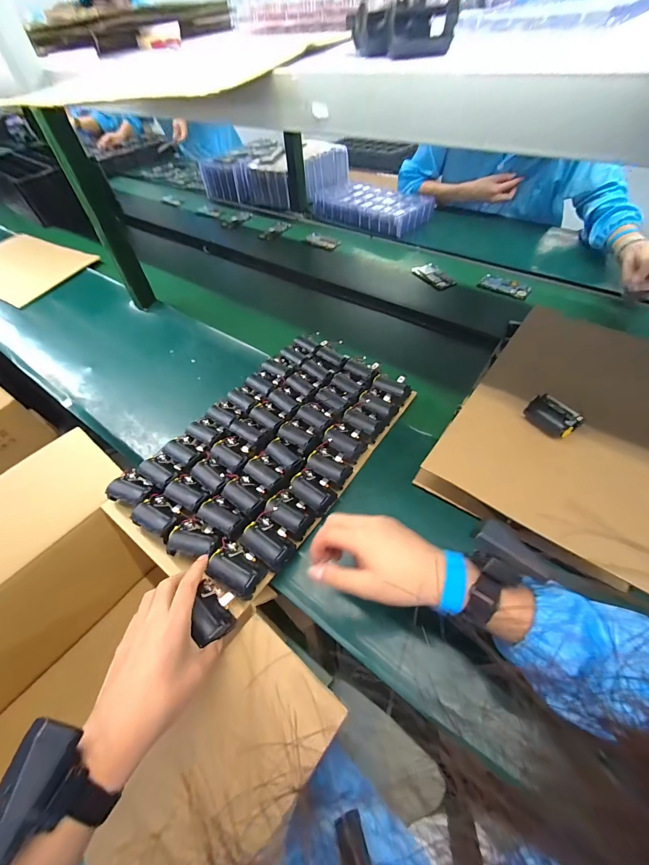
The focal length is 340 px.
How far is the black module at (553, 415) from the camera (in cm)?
53.9
